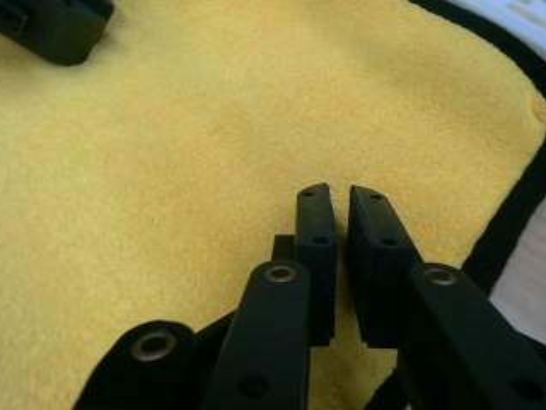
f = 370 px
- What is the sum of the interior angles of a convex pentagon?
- The interior angles of a convex pentagon sum to 540 degrees.
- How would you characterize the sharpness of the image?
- Somewhat soft and grainy.
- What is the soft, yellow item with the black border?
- A cloth or towel.
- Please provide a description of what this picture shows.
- A black robotic gripper with two nearly closed fingers is positioned over a yellow cloth with a black border, with another dark object at the upper left and a pale surface visible at the right.
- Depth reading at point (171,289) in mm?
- 93 millimeters
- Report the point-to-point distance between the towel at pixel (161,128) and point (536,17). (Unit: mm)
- 162 millimeters
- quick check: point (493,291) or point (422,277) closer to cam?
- Point (422,277)
